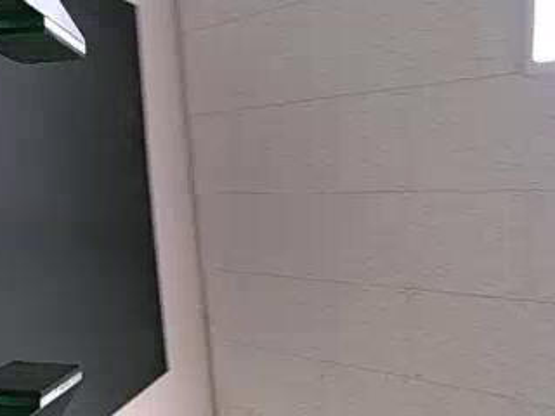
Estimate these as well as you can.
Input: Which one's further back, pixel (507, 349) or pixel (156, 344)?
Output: Pixel (156, 344).
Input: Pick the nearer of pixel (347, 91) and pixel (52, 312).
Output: Pixel (52, 312).
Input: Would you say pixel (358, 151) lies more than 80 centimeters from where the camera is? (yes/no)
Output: Yes.
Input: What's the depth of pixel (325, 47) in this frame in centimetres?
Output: 114 centimeters.
